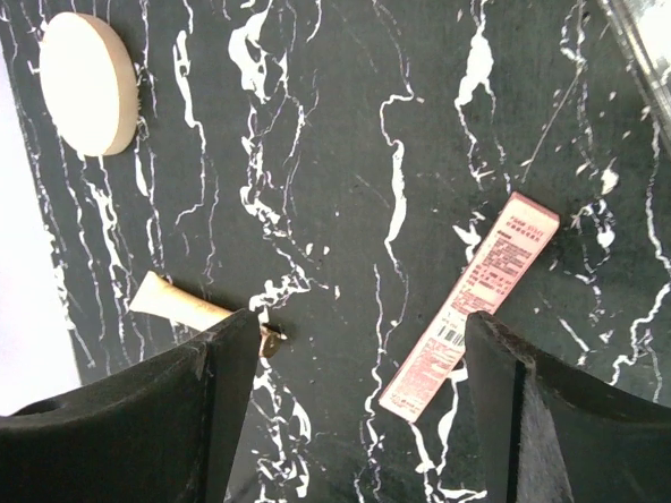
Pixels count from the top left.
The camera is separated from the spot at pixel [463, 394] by 24 cm.
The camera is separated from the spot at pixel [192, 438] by 10 cm.
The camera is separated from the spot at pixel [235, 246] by 31 cm.
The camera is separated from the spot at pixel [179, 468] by 9 cm.
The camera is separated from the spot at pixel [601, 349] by 19 cm.
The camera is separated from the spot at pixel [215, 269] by 33 cm.
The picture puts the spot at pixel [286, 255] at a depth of 29 cm.
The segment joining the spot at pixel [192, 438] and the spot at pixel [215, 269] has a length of 23 cm.
